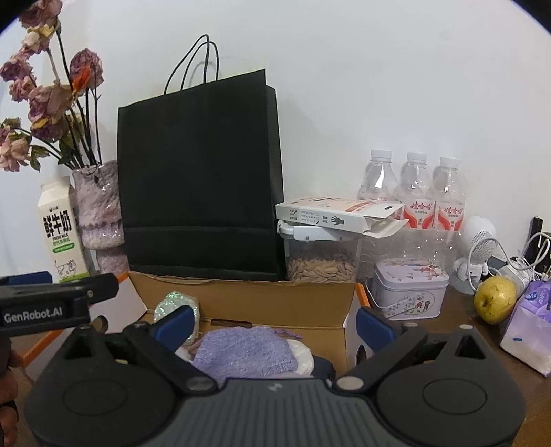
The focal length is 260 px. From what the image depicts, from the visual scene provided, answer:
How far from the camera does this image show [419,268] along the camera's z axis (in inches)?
13.10

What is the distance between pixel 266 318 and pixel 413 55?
19.40 inches

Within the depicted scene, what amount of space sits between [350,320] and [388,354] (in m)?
0.235

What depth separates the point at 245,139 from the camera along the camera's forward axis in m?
0.287

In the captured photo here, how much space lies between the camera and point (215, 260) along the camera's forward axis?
0.356m

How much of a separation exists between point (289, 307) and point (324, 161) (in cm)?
24.1

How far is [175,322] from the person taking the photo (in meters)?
0.104

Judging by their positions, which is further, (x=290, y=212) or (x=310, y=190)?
(x=310, y=190)

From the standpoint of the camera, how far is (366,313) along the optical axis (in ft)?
0.383

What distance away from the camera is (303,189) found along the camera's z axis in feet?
1.380

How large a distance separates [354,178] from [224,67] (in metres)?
0.300

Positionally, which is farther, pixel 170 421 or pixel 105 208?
pixel 105 208

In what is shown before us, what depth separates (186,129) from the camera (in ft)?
0.987

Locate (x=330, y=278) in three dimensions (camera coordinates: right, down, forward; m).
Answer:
(0.075, 0.043, 0.349)

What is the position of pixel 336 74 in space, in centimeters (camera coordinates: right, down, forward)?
(9.8, -28.3, 34.0)

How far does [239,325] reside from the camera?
0.328 meters

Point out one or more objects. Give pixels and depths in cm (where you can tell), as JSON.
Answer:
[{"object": "table", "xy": [495, 339]}, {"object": "pear", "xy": [496, 299]}, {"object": "purple knitted cloth", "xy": [244, 350]}, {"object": "flat white carton", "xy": [338, 216], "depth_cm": 29.4}, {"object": "floral tin", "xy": [409, 287], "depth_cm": 30.3}, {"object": "purple tissue pack", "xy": [530, 323]}]

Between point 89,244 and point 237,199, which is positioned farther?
point 89,244
